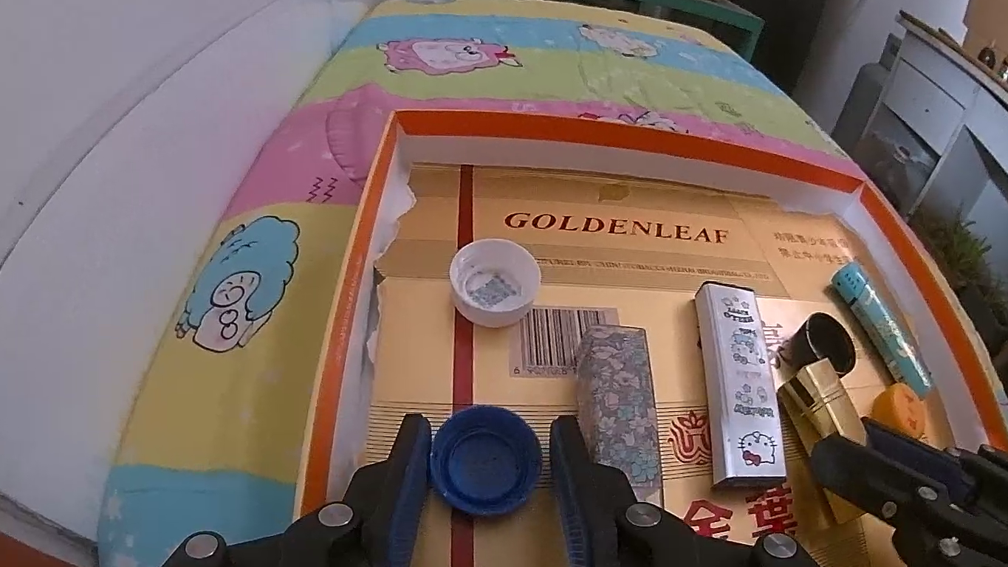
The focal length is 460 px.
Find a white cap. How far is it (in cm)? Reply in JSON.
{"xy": [495, 282], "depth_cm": 15.6}
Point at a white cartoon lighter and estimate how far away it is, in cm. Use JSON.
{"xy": [739, 383], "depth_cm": 13.8}
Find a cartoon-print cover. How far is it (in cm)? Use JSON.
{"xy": [560, 63], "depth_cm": 35.1}
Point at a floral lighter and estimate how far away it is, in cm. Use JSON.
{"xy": [616, 399], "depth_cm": 12.3}
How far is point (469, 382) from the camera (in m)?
0.144
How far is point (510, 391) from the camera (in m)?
0.143
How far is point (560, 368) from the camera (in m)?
0.149
